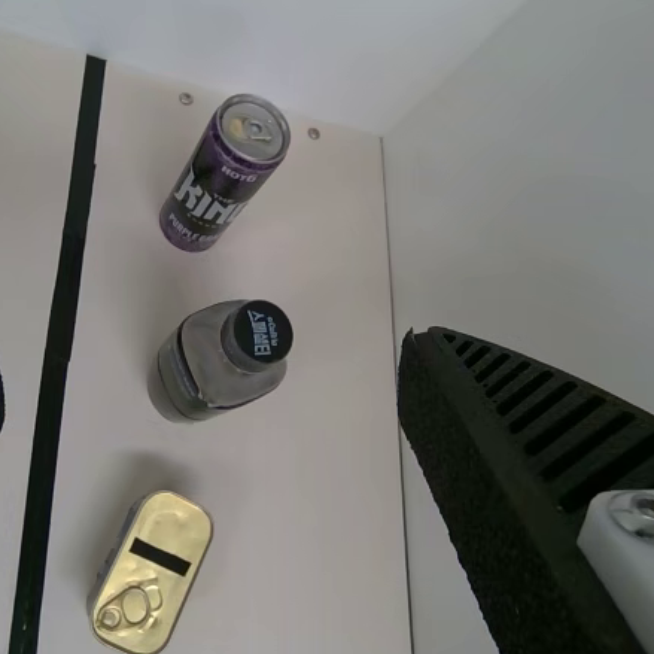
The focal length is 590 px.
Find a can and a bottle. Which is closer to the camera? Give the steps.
Can: pixel (246, 139), depth ≈ 39.5 cm
Bottle: pixel (222, 361), depth ≈ 34.9 cm
Depths: 34.9 < 39.5
Closer: bottle
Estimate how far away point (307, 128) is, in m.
0.619
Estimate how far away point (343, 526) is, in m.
0.497
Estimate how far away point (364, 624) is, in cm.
47.8
